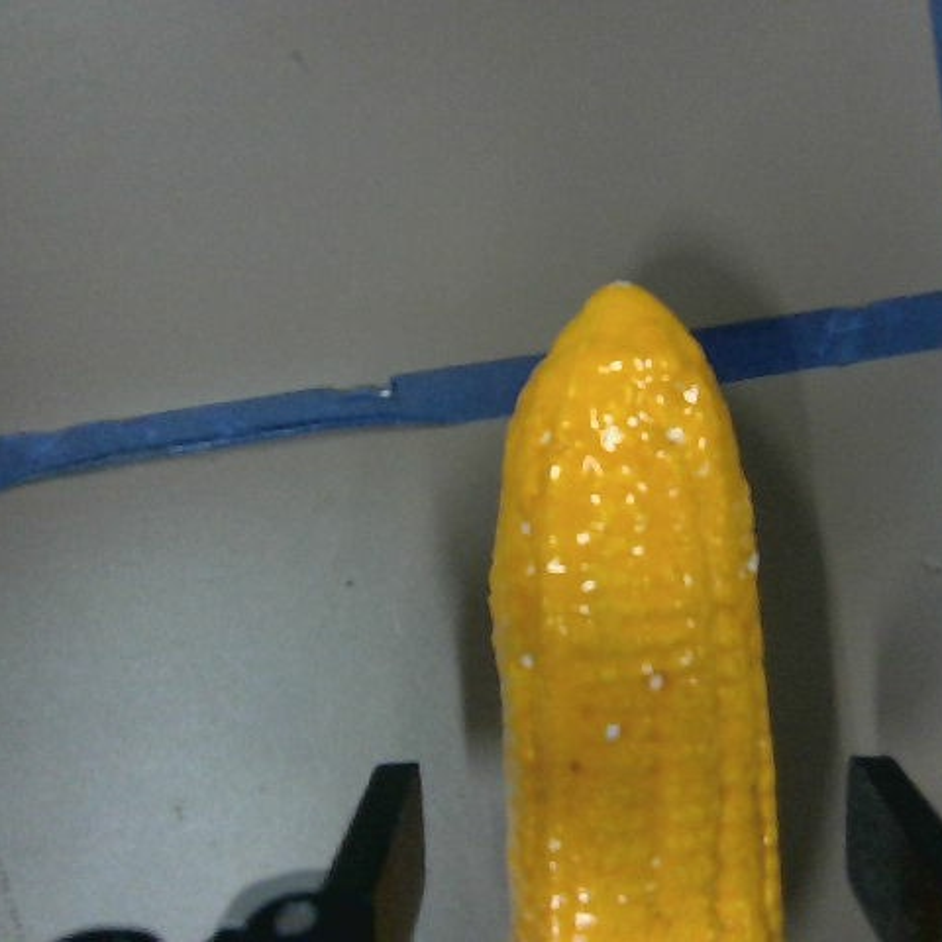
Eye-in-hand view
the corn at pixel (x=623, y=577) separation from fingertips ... 0.050 meters
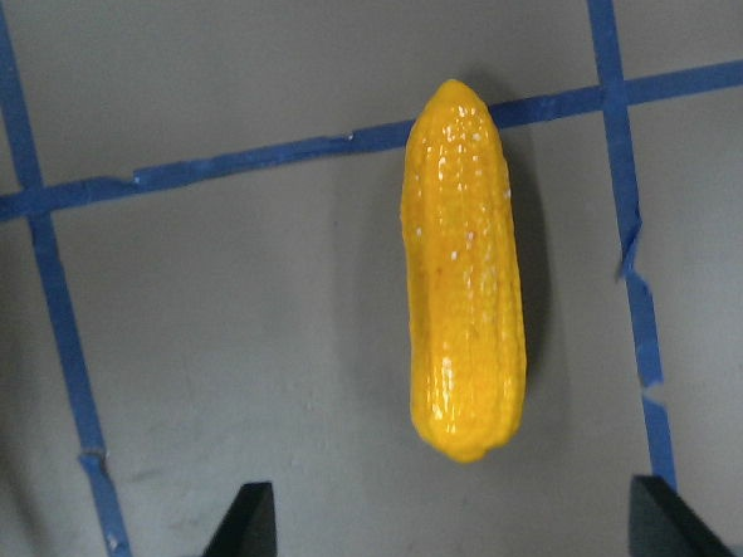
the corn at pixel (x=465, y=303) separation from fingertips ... 0.064 meters
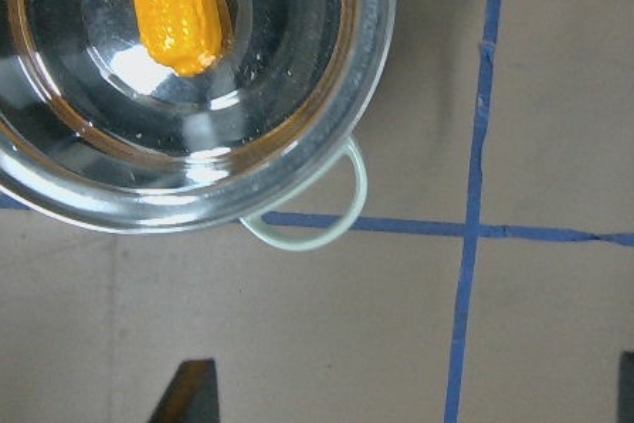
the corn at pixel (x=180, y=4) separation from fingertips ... 0.253 meters
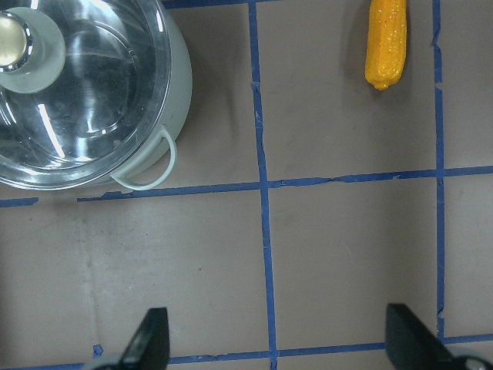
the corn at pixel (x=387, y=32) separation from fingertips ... 0.381 meters
